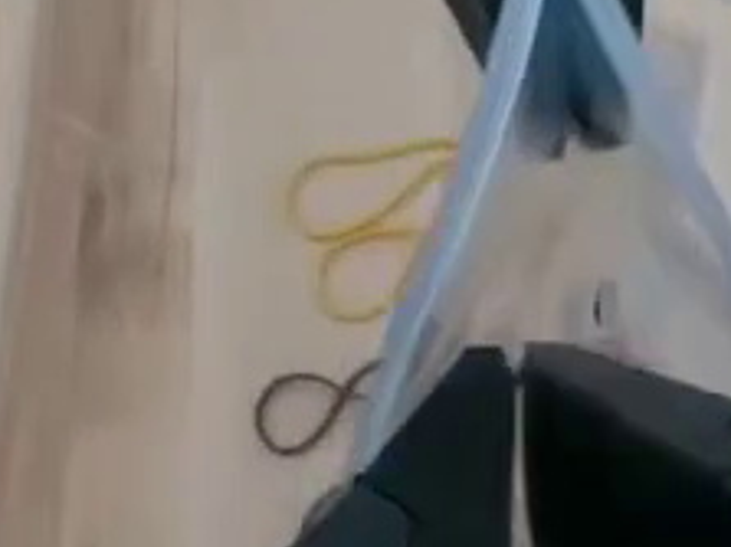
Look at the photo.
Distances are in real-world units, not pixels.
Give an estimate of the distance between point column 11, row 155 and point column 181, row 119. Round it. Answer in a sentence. The distance separating point column 11, row 155 and point column 181, row 119 is roughly 0.07 m.
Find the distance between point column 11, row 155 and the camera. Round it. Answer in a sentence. From the lens, point column 11, row 155 is about 0.41 m away.
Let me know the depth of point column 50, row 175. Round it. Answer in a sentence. The camera is separated from point column 50, row 175 by 0.40 m.
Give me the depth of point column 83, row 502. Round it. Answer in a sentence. Point column 83, row 502 lies at roughly 0.36 m from the camera.
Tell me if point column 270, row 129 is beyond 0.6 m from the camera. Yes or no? No
